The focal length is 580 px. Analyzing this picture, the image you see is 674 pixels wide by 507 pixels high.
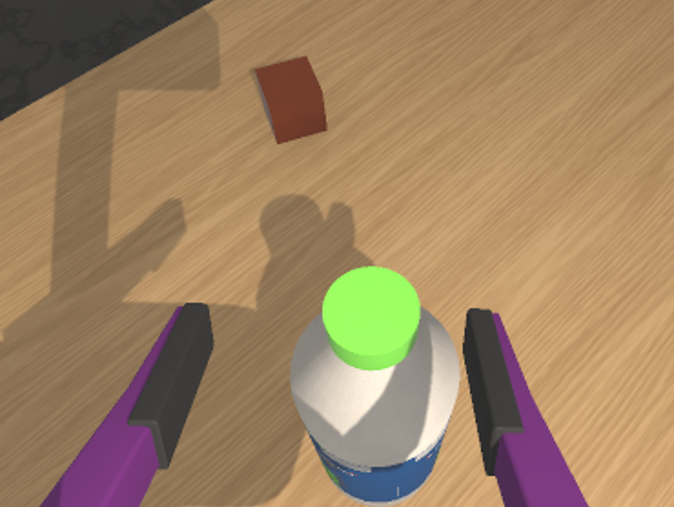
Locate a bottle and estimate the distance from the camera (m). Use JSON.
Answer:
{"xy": [374, 396], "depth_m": 0.193}

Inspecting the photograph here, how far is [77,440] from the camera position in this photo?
0.343 metres

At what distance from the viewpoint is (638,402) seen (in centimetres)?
32.7

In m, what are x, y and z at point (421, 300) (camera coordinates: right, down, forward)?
(0.055, 0.030, 0.371)

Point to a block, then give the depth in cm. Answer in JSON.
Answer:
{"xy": [292, 99], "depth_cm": 41.5}

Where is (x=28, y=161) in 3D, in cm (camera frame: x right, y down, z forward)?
(-23.2, -7.0, 45.7)

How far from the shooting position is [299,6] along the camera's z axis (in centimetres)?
53.2

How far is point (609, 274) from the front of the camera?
370 millimetres

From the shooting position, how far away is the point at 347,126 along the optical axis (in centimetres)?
45.2

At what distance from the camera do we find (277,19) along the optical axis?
0.524 metres

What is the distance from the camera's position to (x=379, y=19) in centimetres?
51.6

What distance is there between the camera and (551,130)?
0.436m
